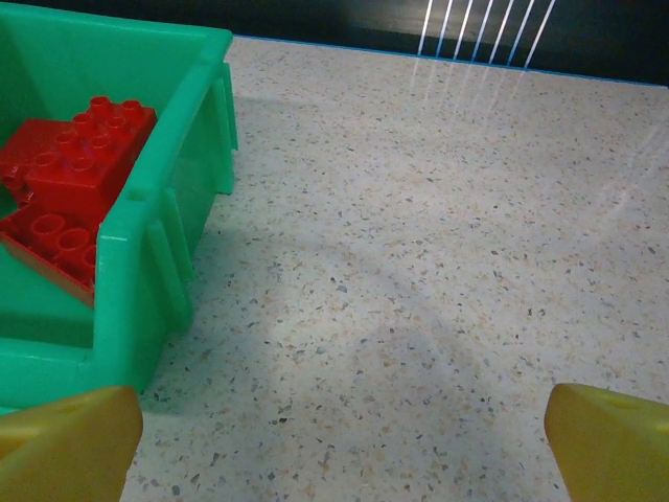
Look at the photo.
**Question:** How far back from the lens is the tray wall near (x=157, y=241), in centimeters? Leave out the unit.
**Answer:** 13.3

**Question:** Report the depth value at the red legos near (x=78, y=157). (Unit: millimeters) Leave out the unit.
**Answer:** 183

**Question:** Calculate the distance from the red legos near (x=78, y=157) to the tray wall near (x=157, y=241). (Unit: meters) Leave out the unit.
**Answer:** 0.086

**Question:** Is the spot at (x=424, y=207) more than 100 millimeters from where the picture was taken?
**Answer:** Yes

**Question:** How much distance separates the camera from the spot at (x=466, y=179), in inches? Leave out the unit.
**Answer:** 10.6

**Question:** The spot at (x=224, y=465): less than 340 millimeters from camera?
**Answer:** Yes

